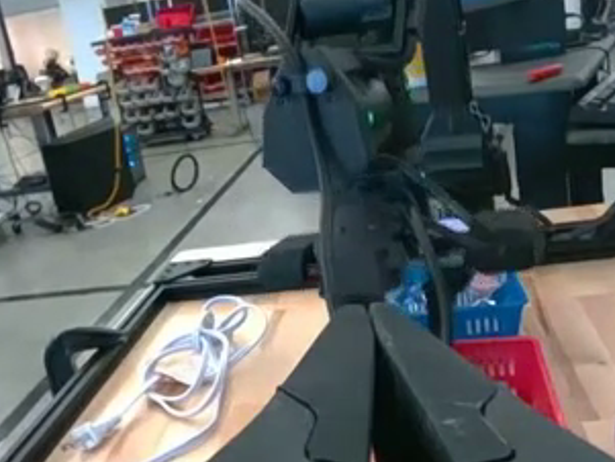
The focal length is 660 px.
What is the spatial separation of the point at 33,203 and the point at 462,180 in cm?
427.6

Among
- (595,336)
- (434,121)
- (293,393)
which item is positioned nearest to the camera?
(293,393)

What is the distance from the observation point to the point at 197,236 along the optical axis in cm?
361.4

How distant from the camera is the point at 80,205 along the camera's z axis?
13.979ft

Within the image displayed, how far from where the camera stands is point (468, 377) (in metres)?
0.077

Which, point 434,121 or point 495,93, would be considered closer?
point 434,121

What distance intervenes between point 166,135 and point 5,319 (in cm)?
263.4

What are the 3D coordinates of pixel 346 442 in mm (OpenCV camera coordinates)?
(4, 20, 63)

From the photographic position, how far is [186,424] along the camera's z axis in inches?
20.84

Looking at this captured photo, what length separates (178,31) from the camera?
5048 mm

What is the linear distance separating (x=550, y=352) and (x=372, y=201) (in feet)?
0.818

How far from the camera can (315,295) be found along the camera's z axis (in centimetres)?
72.8

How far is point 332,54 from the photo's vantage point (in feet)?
1.105

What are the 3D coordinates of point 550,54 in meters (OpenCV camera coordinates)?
(0.456, -0.331, 1.228)

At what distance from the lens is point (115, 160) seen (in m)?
4.434

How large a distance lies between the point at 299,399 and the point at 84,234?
13.768 feet

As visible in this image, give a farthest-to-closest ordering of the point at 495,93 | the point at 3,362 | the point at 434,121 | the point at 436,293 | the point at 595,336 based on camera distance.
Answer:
the point at 3,362
the point at 495,93
the point at 434,121
the point at 595,336
the point at 436,293

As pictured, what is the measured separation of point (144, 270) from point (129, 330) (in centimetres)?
270.0

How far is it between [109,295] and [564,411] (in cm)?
283.9

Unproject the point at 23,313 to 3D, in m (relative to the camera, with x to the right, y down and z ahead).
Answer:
(-1.303, 0.379, 3.041)

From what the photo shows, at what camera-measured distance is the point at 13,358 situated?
261.8 centimetres

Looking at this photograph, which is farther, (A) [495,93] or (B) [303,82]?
(A) [495,93]

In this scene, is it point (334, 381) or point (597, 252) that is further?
point (597, 252)
